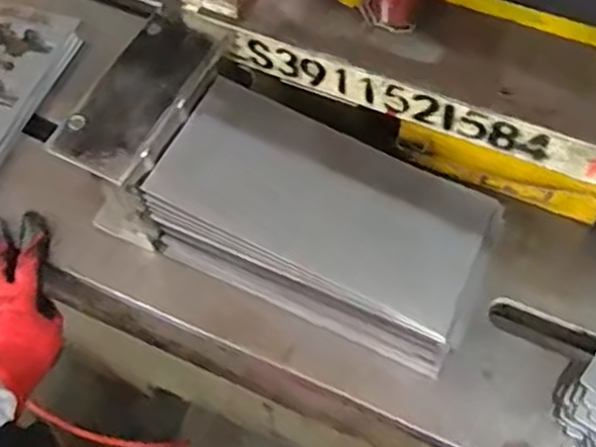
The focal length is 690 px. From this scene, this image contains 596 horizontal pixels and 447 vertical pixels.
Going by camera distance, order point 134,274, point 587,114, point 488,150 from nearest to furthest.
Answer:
point 587,114, point 488,150, point 134,274

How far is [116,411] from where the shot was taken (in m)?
1.682

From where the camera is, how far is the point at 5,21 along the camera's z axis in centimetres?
75.9

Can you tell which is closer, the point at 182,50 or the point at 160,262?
the point at 182,50

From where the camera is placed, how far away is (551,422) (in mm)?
541

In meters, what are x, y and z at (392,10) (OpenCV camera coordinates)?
(0.078, -0.175, 0.546)

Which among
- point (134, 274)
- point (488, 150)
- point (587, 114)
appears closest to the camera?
point (587, 114)

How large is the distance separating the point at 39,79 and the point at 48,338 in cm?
27.1

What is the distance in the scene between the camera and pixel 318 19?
0.573m

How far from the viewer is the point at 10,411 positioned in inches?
21.13

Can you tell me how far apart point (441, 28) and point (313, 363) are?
0.301m

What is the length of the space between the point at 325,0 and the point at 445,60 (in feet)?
0.383

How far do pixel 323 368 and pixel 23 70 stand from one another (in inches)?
16.63

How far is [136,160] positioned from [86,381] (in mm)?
1258

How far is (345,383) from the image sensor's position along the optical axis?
1.888ft

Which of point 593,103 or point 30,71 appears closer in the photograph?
point 593,103

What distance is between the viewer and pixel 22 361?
22.72 inches

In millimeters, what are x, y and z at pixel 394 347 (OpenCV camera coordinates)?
(81, 101, 577)

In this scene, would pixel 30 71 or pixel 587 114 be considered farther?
pixel 30 71

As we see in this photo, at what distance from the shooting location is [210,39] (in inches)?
22.32

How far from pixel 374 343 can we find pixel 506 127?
0.683 feet

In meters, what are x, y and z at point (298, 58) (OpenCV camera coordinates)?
(0.001, -0.142, 0.579)

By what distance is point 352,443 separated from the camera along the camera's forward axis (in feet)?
4.087
